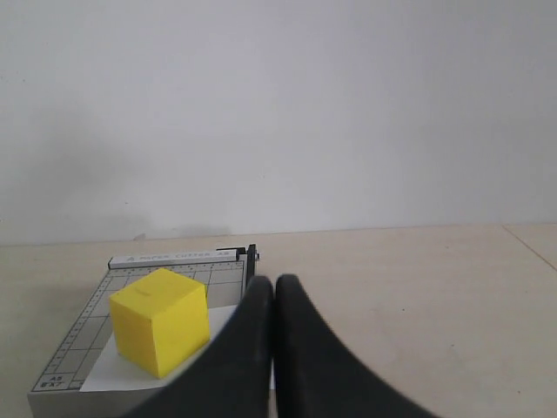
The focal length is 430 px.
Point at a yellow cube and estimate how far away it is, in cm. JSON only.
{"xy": [159, 313], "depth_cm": 35.7}
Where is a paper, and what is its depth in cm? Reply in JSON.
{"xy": [113, 374], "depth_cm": 37.9}
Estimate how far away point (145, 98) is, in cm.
63.8
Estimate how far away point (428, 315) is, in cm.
49.2
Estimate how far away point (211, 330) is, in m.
0.424
